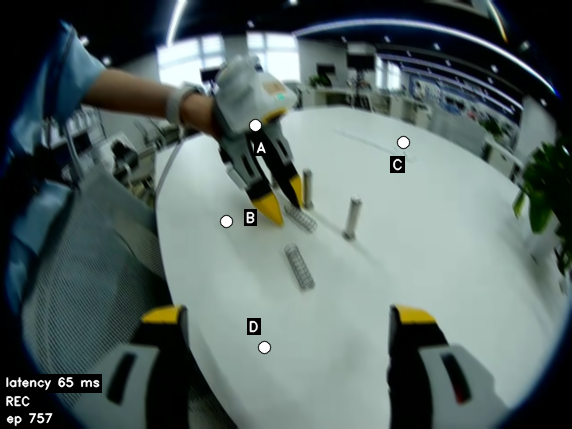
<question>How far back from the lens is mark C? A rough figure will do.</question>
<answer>54 cm</answer>
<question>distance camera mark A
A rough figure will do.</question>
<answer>18 cm</answer>
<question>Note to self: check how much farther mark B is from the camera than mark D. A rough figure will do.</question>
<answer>13 cm</answer>
